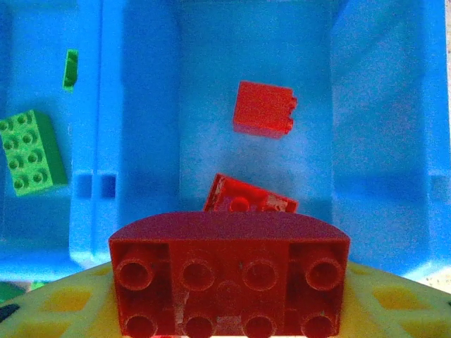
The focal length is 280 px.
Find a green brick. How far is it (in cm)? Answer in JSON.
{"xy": [32, 151], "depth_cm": 21.3}
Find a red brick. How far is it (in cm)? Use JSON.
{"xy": [229, 278], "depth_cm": 7.0}
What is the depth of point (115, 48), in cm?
12.4
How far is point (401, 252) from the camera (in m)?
0.13
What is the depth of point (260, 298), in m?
0.07
